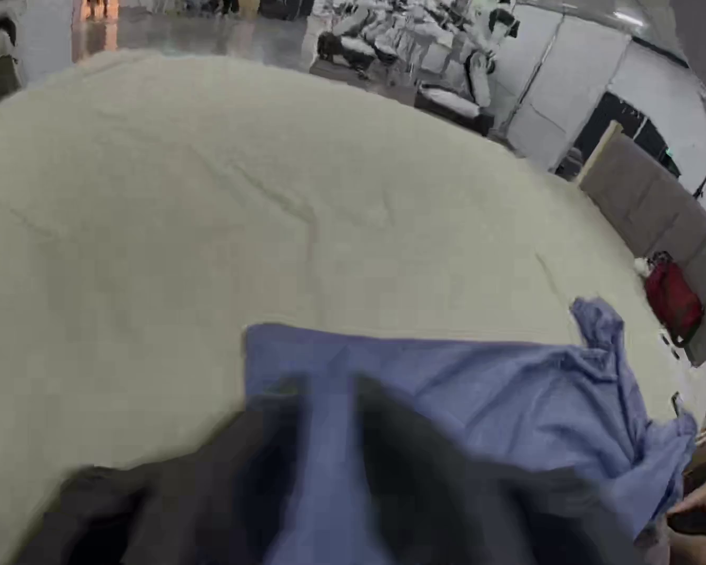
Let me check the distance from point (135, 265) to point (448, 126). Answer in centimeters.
93.3

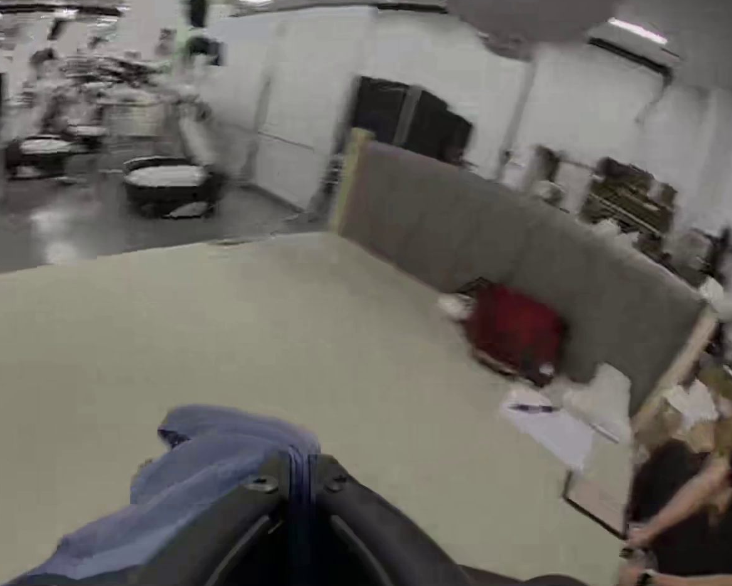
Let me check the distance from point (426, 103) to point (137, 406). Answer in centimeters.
438.7

